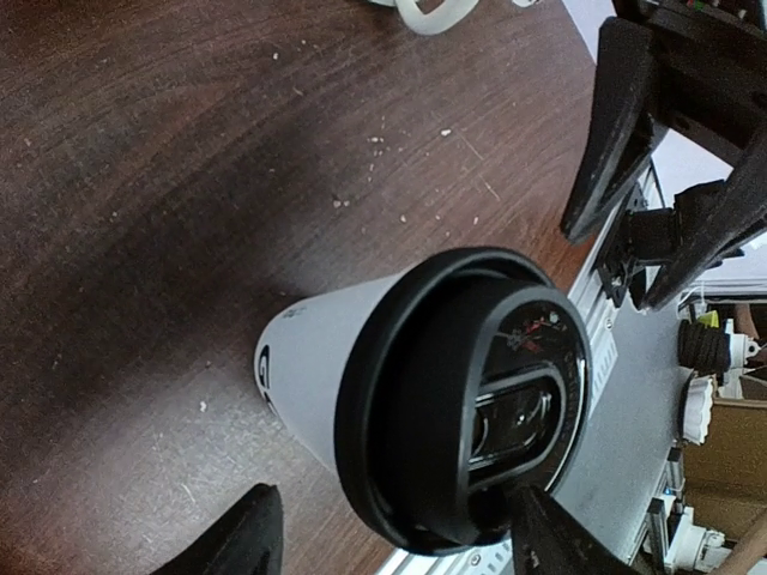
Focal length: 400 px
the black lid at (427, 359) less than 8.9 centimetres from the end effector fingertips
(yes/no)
yes
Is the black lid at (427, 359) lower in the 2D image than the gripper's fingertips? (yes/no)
no
